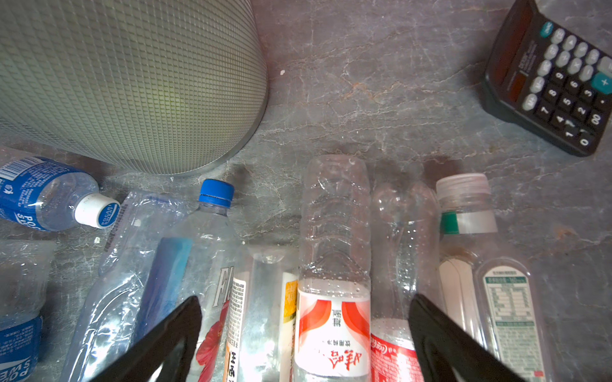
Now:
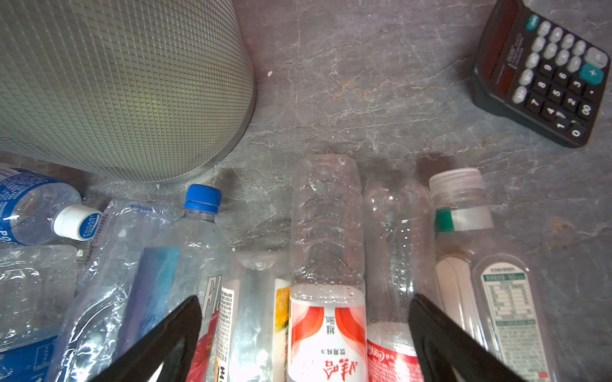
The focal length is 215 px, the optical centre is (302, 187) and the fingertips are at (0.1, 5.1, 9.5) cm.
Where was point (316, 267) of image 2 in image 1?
[325, 262]
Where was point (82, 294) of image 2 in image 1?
[103, 279]
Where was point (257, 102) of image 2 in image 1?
[269, 101]
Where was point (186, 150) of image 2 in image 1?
[201, 145]
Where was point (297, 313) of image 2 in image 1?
[306, 305]
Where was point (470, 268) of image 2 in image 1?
[473, 270]
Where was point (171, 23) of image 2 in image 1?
[193, 17]
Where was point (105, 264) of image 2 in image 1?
[125, 251]
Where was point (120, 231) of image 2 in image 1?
[136, 220]
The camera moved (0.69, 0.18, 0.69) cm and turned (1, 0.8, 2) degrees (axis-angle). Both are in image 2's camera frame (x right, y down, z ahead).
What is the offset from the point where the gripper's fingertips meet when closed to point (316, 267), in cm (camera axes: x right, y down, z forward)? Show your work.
Match in image 1: (325, 262)
Lens distortion: small
Corrected for the turn = (325, 262) rotated by (-1, -0.8, -2) degrees = (325, 265)
Disparity in x = 325 - 316 = 9 px, too small to triangulate
Estimated depth ~ 16.5 cm
Right of the camera ~ 1.1 cm
Down from the camera ~ 5.7 cm
From the fingertips = (right, down, depth) - fingertips = (1.1, 5.7, 16.5) - (0.1, 5.1, 9.5) = (1.0, 0.6, 7.0) cm
Between the fingers? no
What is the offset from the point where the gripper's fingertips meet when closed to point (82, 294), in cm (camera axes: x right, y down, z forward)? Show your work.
Match in image 1: (103, 279)
Lens distortion: small
Corrected for the turn = (103, 279) rotated by (-1, -0.8, -2) degrees = (99, 292)
Disparity in x = 99 - 82 = 17 px
Pixels from centre = 99 - 302 = -203 px
Depth = (focal length * move right - pixels from centre * move ahead) / disparity = (215 * 0.69 - (-203) * 0.69) / 17 = (148.35 - (-140.07)) / 17 = 288.42 / 17 = 17.0 cm
Right of the camera ~ -17.4 cm
Down from the camera ~ 7.9 cm
From the fingertips = (right, down, depth) - fingertips = (-17.4, 7.9, 17.0) - (0.1, 5.1, 9.5) = (-17.5, 2.8, 7.5) cm
Between the fingers? no
